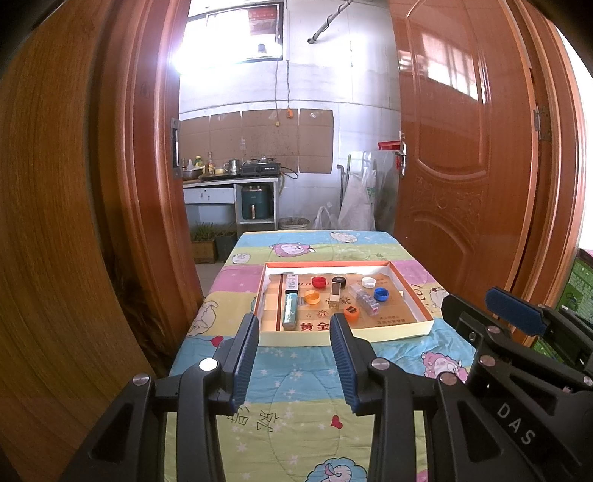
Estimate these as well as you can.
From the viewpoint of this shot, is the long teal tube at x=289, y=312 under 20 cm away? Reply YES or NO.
NO
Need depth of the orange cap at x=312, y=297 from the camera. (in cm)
About 43.5 cm.
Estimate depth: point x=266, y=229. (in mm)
Around 2014 mm.
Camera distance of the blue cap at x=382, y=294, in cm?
It's about 44.3 cm away.
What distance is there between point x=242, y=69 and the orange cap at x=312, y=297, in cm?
It's about 244.3 cm.
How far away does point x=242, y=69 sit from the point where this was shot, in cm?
Maybe 187.6 cm.
